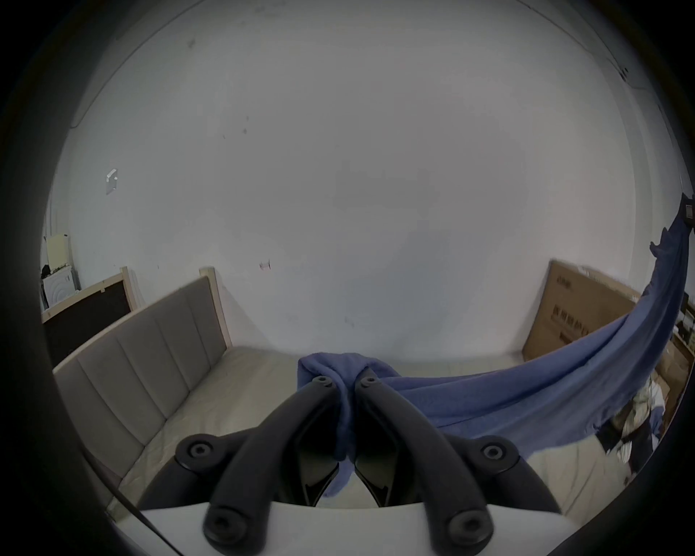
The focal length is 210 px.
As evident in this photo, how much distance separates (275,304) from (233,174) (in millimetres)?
540

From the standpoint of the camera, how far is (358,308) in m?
0.766

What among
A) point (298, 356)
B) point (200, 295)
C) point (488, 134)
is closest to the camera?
point (488, 134)

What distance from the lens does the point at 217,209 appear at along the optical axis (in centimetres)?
68.2

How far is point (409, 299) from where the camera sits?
739mm

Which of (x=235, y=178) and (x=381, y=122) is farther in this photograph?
(x=235, y=178)

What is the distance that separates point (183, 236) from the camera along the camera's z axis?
0.723m

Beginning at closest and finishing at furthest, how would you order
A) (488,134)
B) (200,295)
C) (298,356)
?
(488,134)
(200,295)
(298,356)

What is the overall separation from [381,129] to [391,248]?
413mm

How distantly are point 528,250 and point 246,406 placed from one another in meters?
1.211

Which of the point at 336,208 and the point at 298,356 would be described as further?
the point at 298,356

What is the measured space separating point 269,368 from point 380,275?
570 mm

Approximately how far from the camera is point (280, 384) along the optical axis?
2.167ft

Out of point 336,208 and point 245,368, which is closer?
point 336,208

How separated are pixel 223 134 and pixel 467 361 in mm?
1404

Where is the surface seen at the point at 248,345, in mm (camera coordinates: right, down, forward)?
(-471, 315, 870)

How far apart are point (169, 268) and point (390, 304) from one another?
1.062 metres

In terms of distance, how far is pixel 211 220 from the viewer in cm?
69.6

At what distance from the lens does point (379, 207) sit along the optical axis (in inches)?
25.39

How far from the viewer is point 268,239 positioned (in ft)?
2.324

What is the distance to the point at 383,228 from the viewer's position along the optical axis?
0.666 meters

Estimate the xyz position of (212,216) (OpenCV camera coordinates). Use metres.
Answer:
(-0.546, -0.253, 0.691)

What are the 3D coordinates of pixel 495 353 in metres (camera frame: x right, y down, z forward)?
(0.722, 0.365, 0.792)
